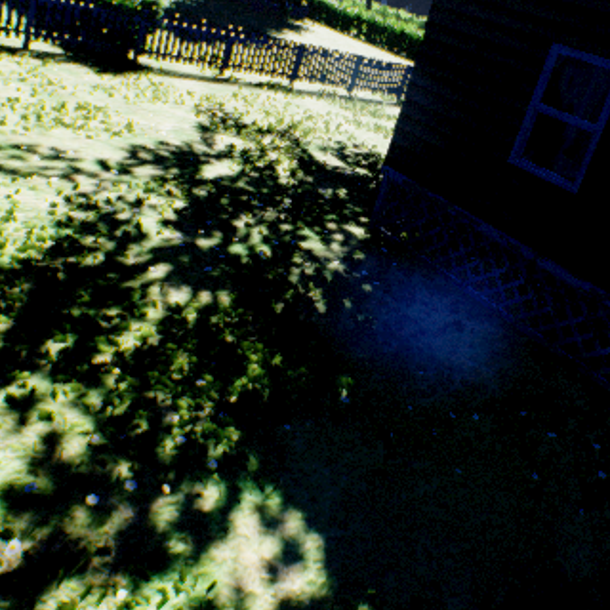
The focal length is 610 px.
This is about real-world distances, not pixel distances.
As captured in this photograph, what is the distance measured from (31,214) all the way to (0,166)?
4.64 ft

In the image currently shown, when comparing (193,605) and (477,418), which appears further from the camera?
(477,418)

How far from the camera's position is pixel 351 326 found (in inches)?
273

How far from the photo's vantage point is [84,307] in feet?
20.1

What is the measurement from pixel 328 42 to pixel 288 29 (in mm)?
2572

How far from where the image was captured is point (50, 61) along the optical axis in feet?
43.8

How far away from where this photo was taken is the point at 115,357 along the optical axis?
5.62m

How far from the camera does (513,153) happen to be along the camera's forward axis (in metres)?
7.38

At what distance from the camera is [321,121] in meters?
15.5

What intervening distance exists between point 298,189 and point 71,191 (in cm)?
365

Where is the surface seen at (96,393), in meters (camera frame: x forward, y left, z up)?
(5.20, 1.57, -0.62)

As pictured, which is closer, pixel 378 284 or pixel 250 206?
pixel 378 284

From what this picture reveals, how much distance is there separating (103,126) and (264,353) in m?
6.45

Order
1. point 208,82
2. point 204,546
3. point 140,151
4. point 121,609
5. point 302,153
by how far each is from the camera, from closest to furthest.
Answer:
point 121,609 < point 204,546 < point 140,151 < point 302,153 < point 208,82

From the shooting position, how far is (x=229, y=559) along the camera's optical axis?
4.23 m

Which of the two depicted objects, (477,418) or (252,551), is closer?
(252,551)

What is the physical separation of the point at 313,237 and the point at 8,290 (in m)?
4.00

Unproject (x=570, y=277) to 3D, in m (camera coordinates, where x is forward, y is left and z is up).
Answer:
(6.99, -3.18, 0.33)

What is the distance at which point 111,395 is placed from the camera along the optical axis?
522cm

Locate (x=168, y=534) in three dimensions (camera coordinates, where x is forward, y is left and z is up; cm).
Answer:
(429, 80, -137)

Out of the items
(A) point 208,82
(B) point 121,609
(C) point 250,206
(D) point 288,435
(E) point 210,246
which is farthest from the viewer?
(A) point 208,82

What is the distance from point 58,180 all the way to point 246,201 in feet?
8.32

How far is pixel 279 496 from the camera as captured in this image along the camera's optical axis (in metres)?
4.73
